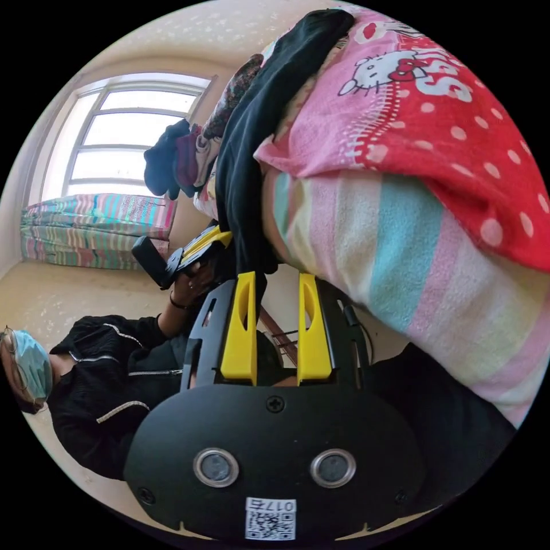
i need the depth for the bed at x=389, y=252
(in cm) The depth is 6.9 centimeters.
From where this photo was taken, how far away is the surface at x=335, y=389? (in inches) Looks like 1.8 inches.
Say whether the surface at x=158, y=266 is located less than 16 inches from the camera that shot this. yes
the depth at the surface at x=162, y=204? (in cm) The depth is 113.5 centimeters.
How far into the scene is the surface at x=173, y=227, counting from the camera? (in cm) I'd estimate 125.8 centimeters.
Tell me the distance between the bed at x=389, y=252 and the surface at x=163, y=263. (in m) They're about 0.373 meters apart.
